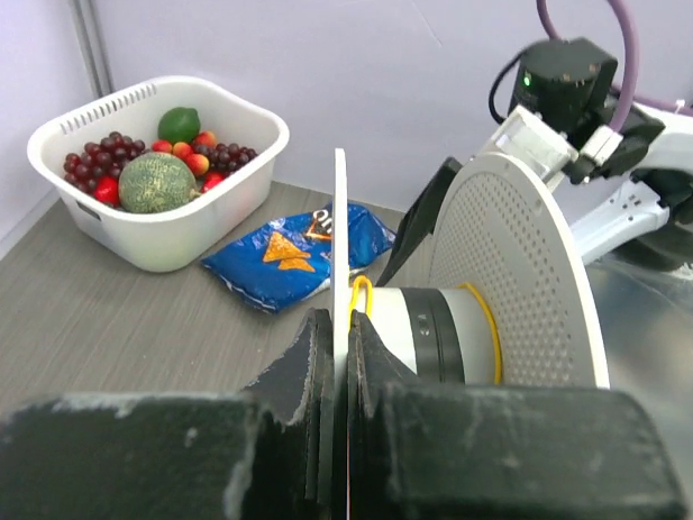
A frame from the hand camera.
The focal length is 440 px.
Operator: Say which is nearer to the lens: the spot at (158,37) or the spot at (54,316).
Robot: The spot at (54,316).
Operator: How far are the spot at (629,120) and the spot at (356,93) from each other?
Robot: Roughly 500mm.
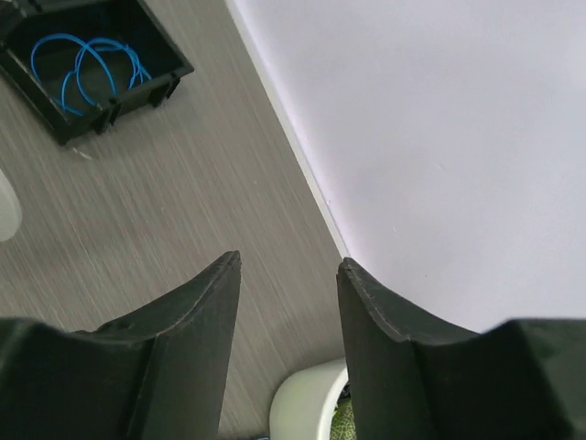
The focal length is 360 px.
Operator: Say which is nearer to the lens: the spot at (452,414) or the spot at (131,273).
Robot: The spot at (452,414).
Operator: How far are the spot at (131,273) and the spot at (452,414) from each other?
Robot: Roughly 437mm.
